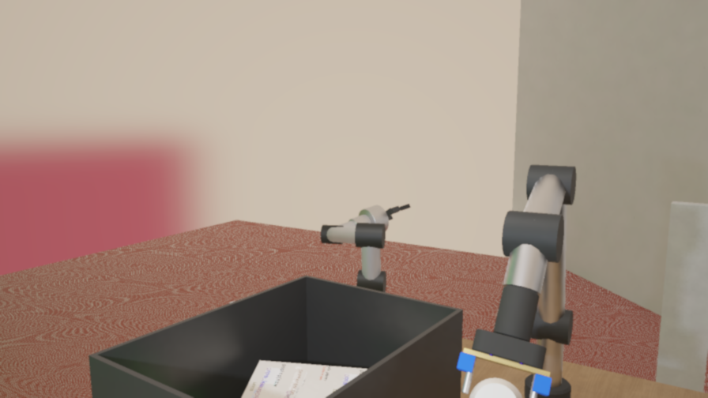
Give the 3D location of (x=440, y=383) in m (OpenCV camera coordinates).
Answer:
(0.120, 0.256, 0.788)

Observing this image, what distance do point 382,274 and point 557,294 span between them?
390 millimetres

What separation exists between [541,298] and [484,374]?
240 mm

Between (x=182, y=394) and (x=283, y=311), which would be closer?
(x=182, y=394)

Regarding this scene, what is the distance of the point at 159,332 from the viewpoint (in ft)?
2.463

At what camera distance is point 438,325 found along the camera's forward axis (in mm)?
767

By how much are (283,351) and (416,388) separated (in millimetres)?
305

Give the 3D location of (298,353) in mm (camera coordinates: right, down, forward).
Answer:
(-97, 270, 993)

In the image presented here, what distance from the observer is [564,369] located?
3.677 ft

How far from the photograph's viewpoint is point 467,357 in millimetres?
666

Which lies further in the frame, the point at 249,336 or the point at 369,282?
the point at 369,282

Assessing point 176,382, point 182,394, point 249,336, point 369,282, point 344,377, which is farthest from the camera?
point 369,282

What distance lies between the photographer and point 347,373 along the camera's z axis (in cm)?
84.4

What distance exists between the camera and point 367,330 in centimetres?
92.8

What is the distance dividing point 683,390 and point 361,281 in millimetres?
634

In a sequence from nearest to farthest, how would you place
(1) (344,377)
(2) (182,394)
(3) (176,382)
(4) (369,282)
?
1. (2) (182,394)
2. (3) (176,382)
3. (1) (344,377)
4. (4) (369,282)

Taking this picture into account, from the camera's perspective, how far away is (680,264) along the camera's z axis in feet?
6.269

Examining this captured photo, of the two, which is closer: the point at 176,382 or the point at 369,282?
the point at 176,382

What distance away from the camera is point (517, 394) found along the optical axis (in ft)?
2.111

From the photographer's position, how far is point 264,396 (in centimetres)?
81.0

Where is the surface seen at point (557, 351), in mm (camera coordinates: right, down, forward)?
(346, 258, 965)

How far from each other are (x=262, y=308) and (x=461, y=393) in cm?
40.1

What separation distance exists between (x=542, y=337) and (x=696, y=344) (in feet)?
4.238
